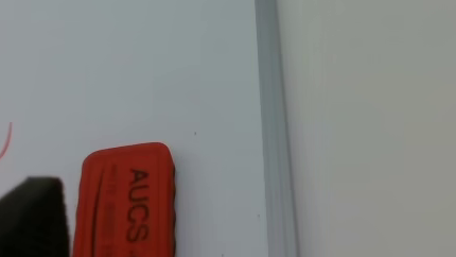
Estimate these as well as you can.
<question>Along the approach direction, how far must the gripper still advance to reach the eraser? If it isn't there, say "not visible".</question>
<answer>21.8cm</answer>
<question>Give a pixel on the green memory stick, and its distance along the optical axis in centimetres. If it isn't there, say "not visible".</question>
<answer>not visible</answer>
